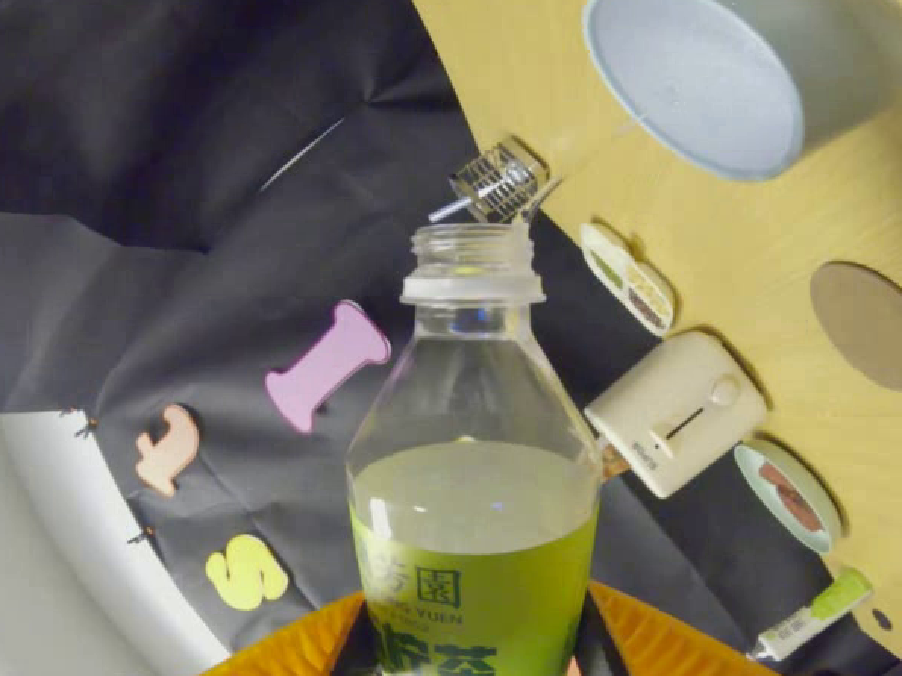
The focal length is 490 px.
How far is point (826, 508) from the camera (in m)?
0.44
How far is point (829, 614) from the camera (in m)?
0.45
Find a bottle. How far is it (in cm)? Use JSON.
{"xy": [475, 461], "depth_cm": 9.6}
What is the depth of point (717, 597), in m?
0.72
